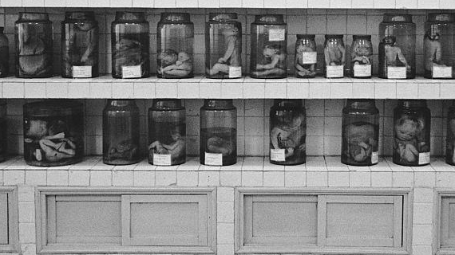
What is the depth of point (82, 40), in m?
2.887
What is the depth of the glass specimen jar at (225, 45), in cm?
289.5
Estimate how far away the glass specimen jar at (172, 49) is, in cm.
292.6
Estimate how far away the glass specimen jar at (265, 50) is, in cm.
286.3
